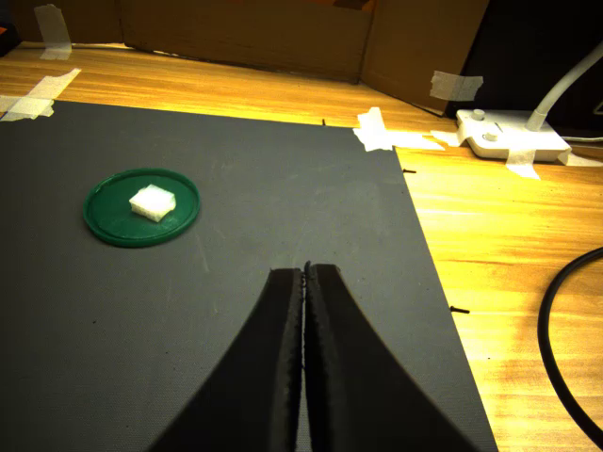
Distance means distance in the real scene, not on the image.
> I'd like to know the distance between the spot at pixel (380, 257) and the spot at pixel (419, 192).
Around 8 cm, point to point.
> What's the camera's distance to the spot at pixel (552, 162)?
Close to 46 cm.
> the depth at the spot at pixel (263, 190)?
The depth is 40 cm.
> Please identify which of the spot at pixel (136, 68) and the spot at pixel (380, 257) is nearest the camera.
The spot at pixel (380, 257) is closer.
